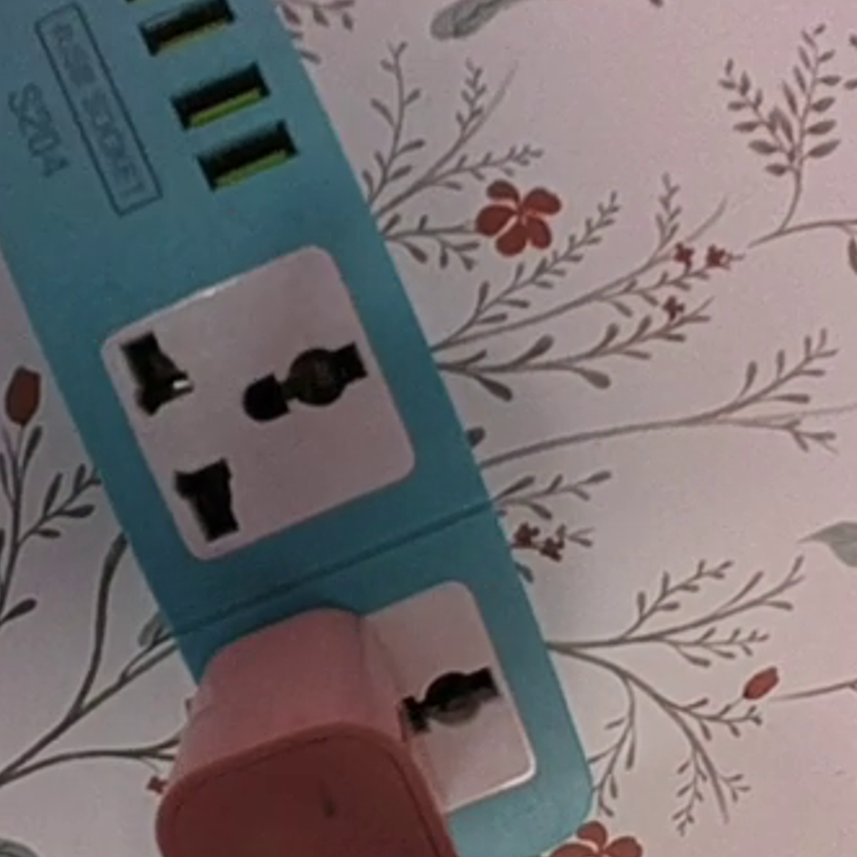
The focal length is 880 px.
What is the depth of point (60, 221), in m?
0.112
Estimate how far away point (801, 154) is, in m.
0.139
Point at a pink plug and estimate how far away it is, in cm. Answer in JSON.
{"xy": [304, 842], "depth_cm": 8.2}
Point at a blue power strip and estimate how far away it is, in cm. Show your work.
Pixel: (154, 156)
Edges: (101, 475), (423, 339)
Size in pixels = sqrt((423 - 101)^2 + (475 - 339)^2) = 350 px
True size ≈ 4.7 cm
Depth = focal length * true size / size in pixels = 880 * 4.7 / 350 = 11.8 cm
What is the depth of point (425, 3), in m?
0.134
